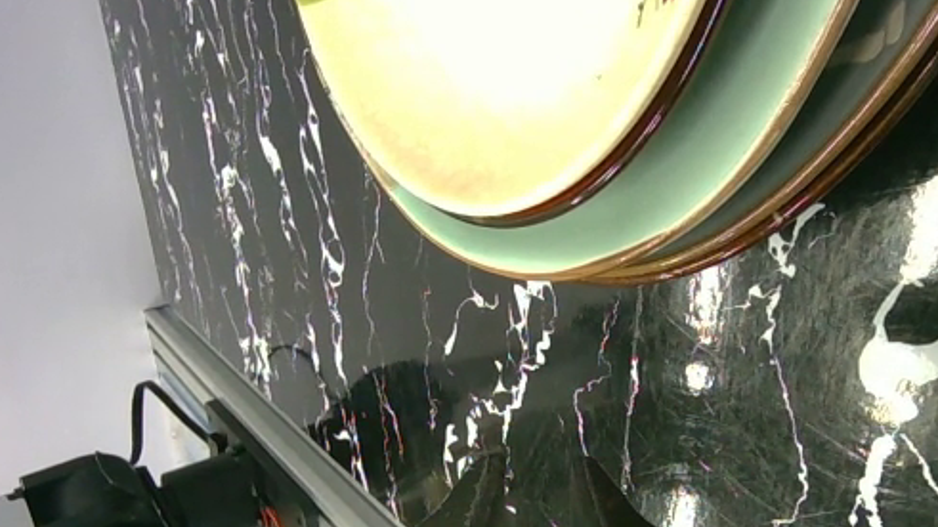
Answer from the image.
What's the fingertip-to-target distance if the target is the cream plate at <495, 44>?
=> 94 millimeters
